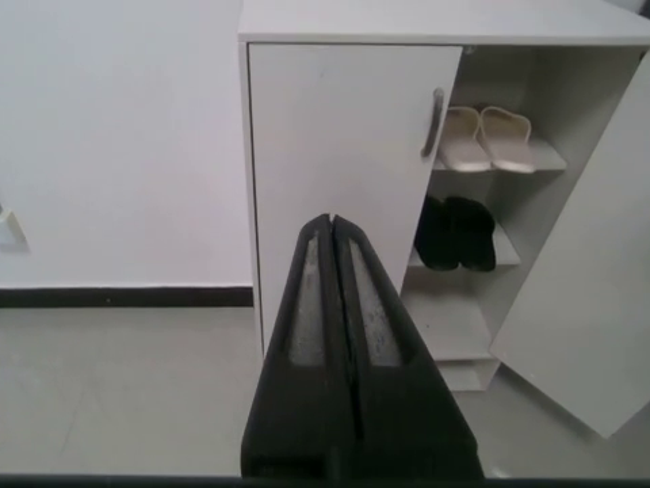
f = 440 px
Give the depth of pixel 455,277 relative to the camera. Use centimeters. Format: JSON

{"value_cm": 102.2}

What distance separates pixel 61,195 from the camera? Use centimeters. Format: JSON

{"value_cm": 83.9}

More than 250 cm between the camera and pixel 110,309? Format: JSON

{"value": false}

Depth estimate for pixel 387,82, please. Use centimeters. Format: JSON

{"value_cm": 48.6}

